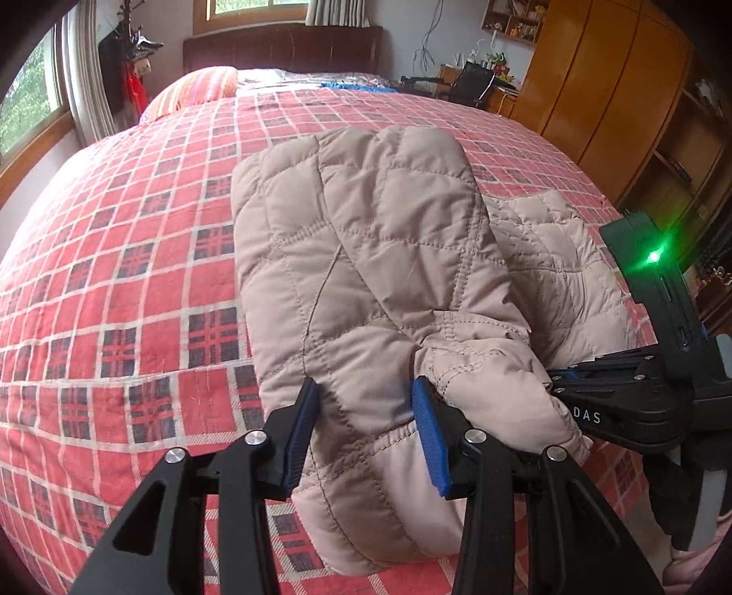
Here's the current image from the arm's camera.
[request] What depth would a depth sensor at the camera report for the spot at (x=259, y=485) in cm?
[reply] 6.1 cm
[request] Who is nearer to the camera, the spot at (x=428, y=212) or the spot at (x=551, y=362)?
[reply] the spot at (x=428, y=212)
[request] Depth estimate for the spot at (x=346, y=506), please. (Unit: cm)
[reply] 9.8 cm
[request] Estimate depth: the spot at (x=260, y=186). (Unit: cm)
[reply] 15.9 cm
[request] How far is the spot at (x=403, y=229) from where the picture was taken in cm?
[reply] 14.1 cm
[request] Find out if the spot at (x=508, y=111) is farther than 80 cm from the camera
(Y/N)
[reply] Y
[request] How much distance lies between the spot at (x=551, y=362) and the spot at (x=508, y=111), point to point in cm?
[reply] 219.7 cm
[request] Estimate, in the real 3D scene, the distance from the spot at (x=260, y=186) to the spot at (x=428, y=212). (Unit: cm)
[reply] 10.6 cm
